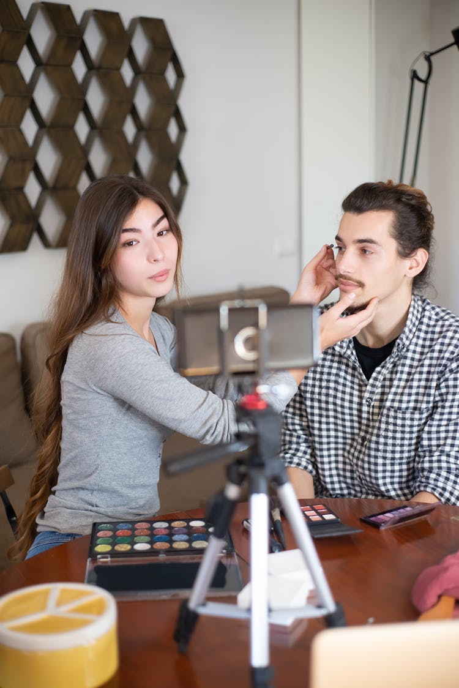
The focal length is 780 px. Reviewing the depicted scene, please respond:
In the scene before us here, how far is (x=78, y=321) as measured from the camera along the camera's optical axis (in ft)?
5.07

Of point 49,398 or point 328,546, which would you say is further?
point 49,398

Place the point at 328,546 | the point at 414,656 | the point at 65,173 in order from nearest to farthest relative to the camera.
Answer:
the point at 414,656 → the point at 328,546 → the point at 65,173

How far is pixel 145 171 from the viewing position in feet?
10.2

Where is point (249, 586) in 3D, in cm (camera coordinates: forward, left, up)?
(105, -3, -32)

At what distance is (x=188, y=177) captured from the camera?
3275 millimetres

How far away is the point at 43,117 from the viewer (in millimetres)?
2797

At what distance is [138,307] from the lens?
160 cm

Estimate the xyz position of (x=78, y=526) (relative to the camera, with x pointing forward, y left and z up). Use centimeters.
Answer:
(144, 28, -34)

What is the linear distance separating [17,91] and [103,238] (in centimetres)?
140

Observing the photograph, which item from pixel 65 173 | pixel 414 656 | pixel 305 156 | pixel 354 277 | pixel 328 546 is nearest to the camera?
pixel 414 656

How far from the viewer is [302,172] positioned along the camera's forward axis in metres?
3.62

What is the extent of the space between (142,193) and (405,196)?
694mm

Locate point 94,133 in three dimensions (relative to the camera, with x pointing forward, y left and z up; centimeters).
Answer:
(289, 50, 78)

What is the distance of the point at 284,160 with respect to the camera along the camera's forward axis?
3.58 metres

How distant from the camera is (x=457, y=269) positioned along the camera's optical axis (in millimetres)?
4008

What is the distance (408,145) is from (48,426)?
2984 mm

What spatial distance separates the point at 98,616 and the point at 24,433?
1852 mm

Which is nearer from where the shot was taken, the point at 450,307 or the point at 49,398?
the point at 49,398

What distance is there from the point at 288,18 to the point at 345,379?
7.42 ft

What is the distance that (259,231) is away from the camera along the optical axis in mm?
3541

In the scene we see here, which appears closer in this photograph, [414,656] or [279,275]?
[414,656]

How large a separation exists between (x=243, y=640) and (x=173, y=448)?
1807 mm
